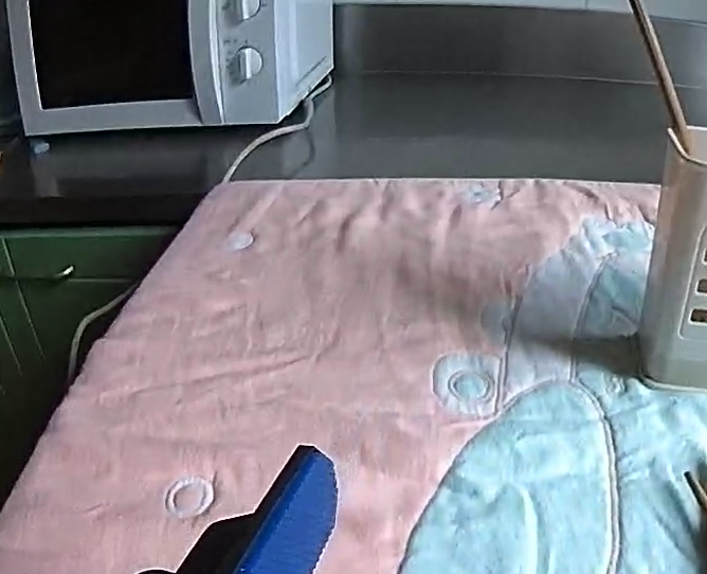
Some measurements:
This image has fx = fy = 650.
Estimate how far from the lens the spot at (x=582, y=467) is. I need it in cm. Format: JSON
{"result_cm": 30.5}
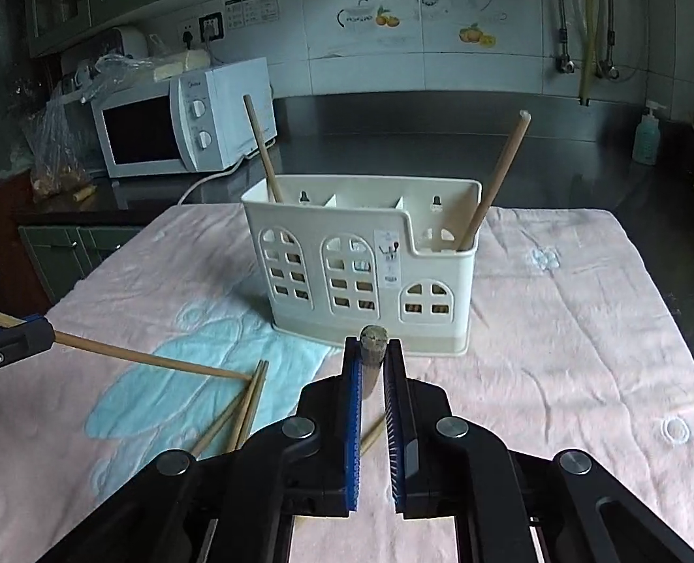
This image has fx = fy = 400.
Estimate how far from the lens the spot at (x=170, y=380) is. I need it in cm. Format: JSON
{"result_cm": 35.4}
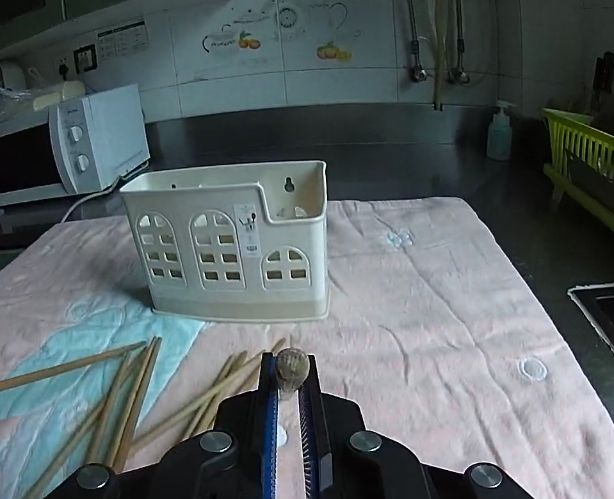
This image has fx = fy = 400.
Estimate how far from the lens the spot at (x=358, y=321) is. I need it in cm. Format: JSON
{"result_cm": 37.7}
